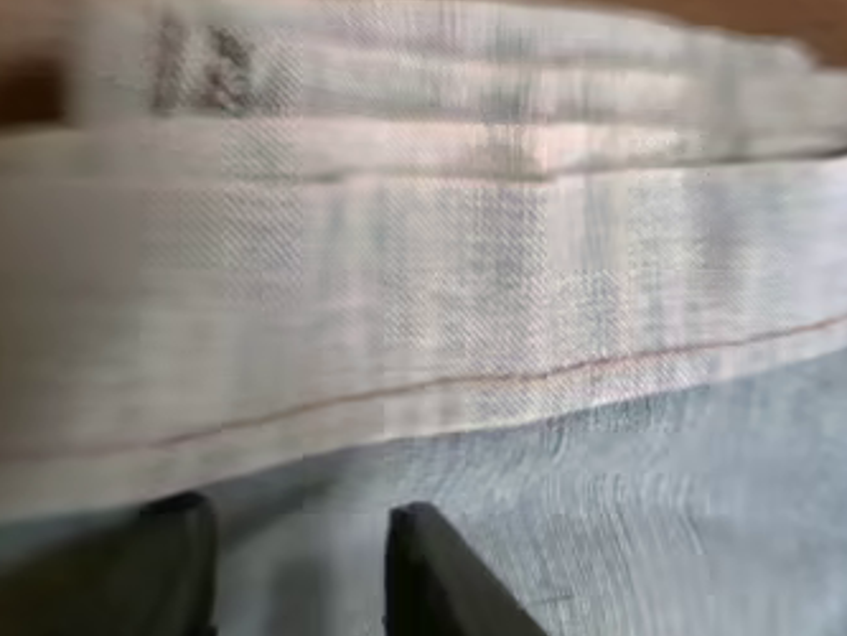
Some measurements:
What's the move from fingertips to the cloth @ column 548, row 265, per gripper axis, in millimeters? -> Travel 45 mm right, 1 mm up and 64 mm forward.
